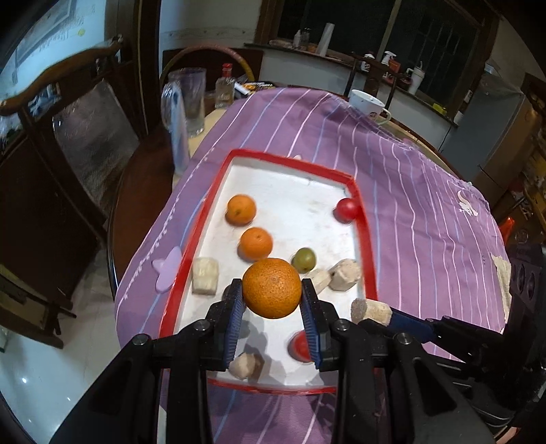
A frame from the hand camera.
Can you tell how much farther the camera is from the red-rimmed white tray at (300,191) than from the green fruit at (304,259), in cm? Tell me briefly.
Depth difference is 8.9 cm.
Tell which is farther away: the white cup at (367,102) or the purple striped tablecloth at (426,211). Tell me briefly.
That's the white cup.
Is the separation between the bottle at (225,85) and the camera under 100 cm? Yes or no?
Yes
